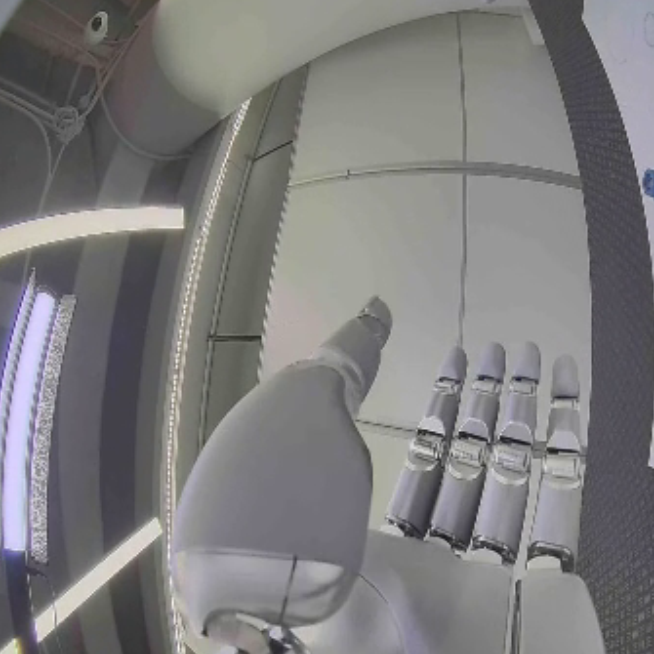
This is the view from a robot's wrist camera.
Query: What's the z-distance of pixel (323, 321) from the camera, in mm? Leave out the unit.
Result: 1089
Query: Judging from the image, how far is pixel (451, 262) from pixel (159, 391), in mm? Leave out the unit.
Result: 1571
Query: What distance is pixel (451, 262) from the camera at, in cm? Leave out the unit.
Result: 85.5
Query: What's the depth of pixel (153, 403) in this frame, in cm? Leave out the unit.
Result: 138.3
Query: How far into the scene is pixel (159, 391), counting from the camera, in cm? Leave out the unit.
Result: 136.2
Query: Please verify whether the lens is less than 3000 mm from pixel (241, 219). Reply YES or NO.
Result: YES.
